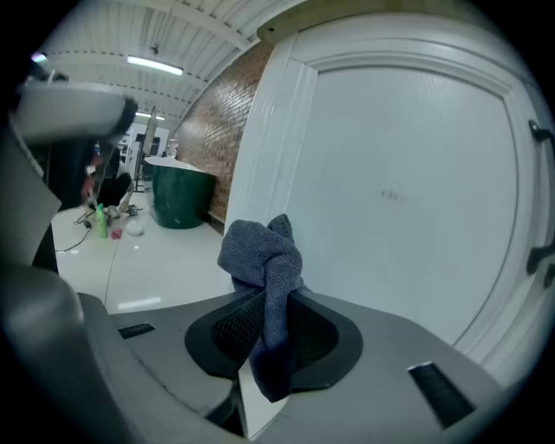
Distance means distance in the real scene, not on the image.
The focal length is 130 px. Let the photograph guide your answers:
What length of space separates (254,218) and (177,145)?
424.6cm

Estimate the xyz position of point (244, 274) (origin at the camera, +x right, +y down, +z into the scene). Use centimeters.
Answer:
(-2.6, 4.3, 9.9)

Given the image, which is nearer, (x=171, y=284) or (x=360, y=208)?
(x=360, y=208)

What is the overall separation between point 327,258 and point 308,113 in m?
0.144

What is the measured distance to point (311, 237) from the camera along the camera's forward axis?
11.6 centimetres

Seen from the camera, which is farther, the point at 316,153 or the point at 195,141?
the point at 195,141

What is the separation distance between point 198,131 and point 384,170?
2.680 m

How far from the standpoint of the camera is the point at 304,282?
120mm

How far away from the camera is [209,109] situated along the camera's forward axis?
1527 mm

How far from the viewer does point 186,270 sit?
1.919ft

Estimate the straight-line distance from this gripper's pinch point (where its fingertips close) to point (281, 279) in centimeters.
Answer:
1.6

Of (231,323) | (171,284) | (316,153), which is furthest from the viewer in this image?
(171,284)

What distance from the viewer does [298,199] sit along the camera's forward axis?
0.403ft

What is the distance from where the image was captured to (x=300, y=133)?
0.117m

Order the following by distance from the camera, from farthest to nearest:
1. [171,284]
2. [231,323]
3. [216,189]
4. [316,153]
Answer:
[216,189], [171,284], [316,153], [231,323]

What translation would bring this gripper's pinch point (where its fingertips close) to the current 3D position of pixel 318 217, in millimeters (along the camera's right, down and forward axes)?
(43, -56, 5)

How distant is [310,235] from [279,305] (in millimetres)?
65

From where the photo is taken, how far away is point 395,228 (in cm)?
7.4

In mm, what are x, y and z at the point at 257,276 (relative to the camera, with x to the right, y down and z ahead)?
(-16, 43, 97)

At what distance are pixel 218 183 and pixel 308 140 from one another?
134.2 cm

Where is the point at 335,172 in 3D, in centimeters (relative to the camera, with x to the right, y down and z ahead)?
(4.9, -4.1, 10.1)

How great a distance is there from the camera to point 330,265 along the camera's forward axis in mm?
105

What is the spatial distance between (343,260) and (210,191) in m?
1.356

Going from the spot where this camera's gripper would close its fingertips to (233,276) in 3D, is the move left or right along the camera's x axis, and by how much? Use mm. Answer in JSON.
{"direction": "left", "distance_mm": 29}

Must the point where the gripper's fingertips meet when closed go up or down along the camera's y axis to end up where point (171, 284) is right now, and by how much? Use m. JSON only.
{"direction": "down", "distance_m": 0.235}

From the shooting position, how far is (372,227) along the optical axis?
0.277 feet

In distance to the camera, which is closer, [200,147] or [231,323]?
[231,323]
